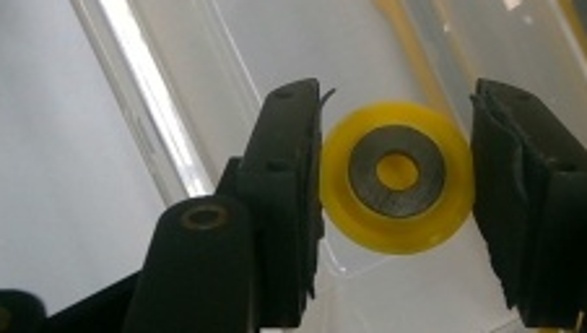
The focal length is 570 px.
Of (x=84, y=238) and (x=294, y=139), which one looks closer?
(x=294, y=139)

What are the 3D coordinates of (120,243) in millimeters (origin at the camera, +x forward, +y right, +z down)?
(398, -114, 50)

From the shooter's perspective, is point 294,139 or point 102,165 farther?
point 102,165

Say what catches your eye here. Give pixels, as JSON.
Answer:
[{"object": "yellow wheel", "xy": [398, 178]}]

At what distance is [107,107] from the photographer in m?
0.39

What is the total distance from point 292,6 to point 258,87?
60mm

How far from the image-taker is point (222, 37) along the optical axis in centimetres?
38.6

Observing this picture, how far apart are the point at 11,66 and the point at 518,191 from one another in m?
0.39

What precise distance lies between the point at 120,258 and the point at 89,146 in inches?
3.06

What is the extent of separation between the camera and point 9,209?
1.305 feet

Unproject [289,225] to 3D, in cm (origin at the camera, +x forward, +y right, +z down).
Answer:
(7.8, 0.0, 0.8)

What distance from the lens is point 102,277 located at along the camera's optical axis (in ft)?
1.31

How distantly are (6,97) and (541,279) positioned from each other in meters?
0.39

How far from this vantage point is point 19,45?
1.280 feet

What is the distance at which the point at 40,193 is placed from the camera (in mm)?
397

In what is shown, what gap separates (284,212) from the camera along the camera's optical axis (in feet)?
0.26

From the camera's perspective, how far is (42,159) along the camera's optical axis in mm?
395

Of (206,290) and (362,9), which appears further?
(362,9)
